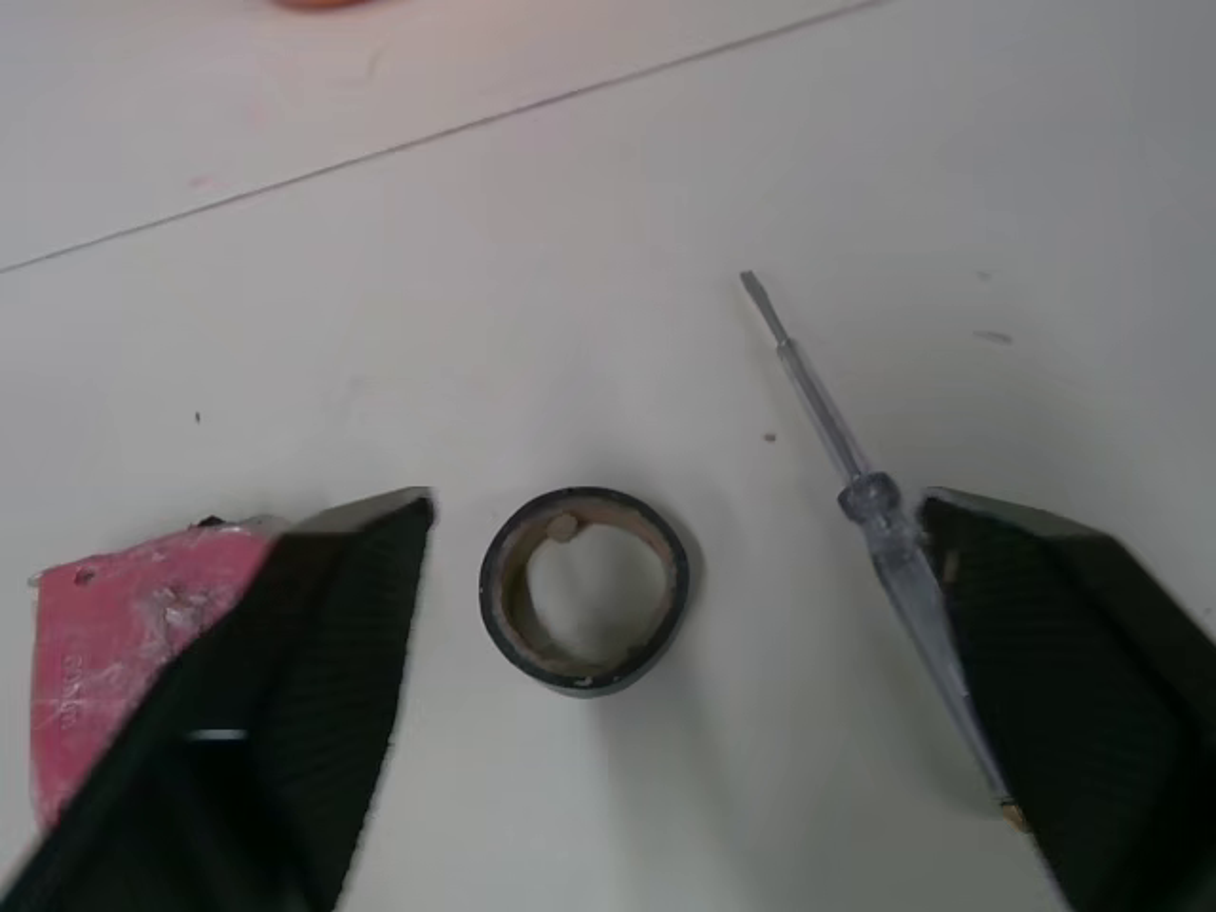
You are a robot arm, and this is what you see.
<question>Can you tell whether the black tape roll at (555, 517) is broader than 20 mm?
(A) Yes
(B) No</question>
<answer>(A) Yes</answer>
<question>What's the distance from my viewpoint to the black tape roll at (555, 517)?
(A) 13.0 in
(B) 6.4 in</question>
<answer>(B) 6.4 in</answer>
